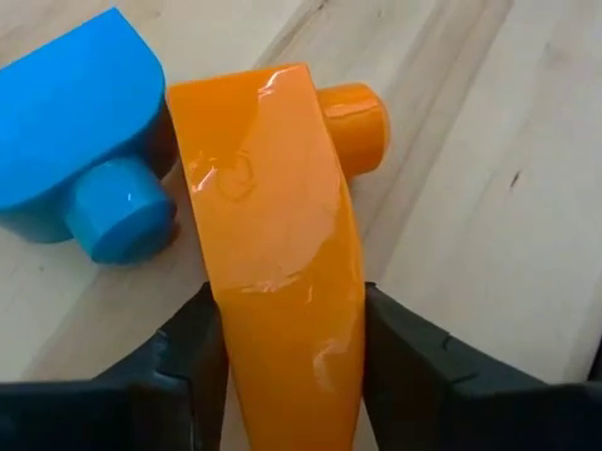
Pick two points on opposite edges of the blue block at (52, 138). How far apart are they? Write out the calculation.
Actual size ≈ 5.7 cm
Edges: (12, 64), (119, 262)
Apparent size = √((119 - 12)² + (262 - 64)²) = 225 px
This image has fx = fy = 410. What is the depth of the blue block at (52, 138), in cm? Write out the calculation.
Depth = focal length × actual size / apparent size = 410 × 5.7 / 225 = 10.4 cm
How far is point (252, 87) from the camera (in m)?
0.099
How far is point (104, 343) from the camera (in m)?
0.115
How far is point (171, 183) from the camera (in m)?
0.129
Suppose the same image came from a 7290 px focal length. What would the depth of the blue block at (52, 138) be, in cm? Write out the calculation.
Depth = focal length × actual size / apparent size = 7290 × 5.7 / 225 = 184.7 cm
